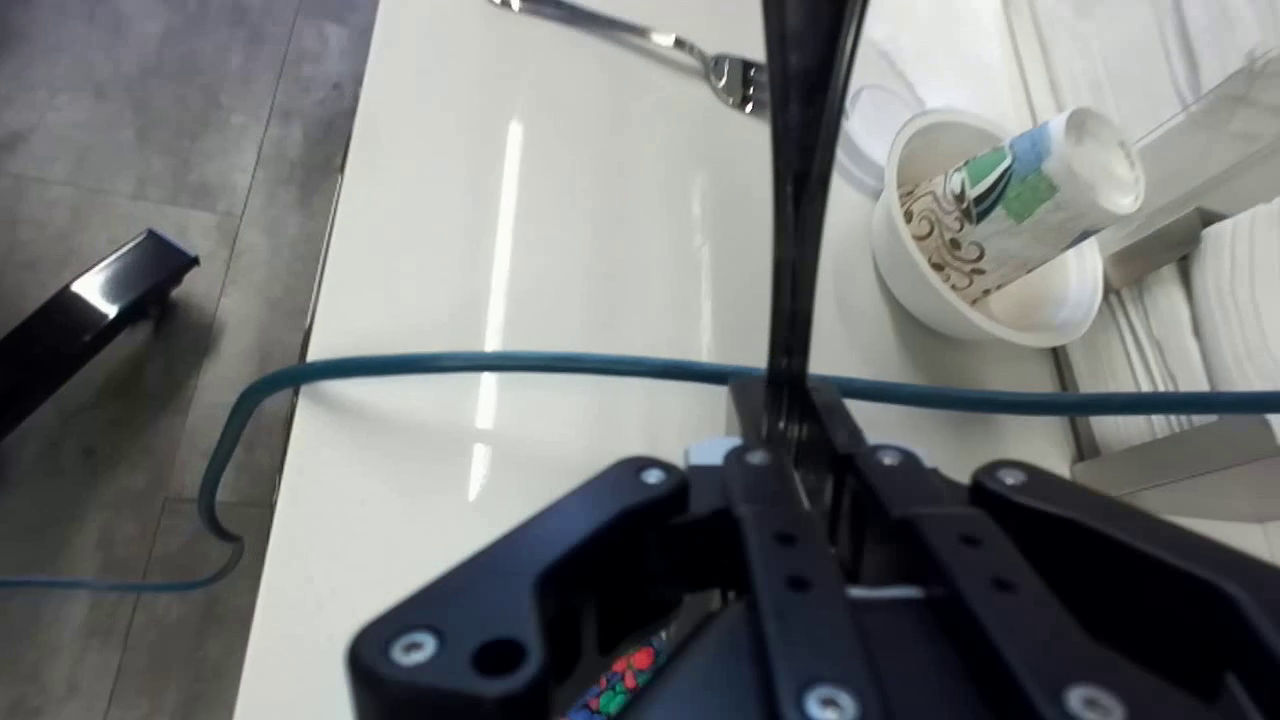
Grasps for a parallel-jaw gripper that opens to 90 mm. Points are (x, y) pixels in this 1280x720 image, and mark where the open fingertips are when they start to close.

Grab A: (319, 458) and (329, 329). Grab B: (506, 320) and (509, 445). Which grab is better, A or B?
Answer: B

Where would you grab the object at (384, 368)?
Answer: [[486, 414], [494, 348]]

